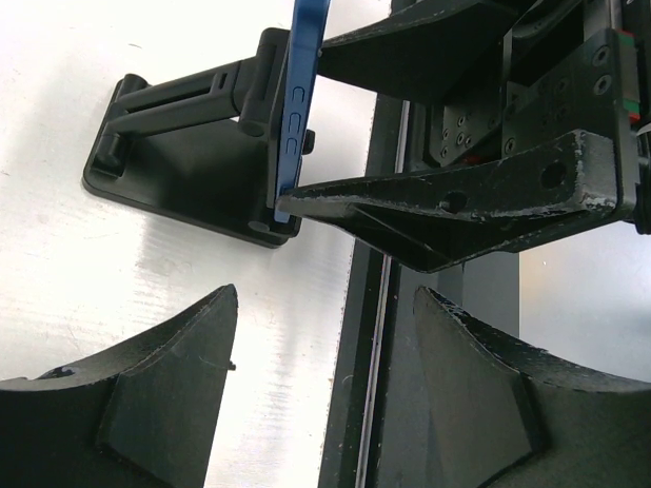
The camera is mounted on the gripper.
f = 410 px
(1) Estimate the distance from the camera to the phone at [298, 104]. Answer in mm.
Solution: That's 135mm.
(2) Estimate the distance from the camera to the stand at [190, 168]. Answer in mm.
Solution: That's 233mm.
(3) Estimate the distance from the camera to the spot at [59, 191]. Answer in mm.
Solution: That's 202mm.
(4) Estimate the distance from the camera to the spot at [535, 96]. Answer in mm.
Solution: That's 151mm.
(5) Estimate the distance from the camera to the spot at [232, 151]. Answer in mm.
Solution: That's 249mm.
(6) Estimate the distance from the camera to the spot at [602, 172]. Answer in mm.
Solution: That's 110mm.
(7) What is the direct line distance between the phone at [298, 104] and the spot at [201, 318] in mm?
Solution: 74mm
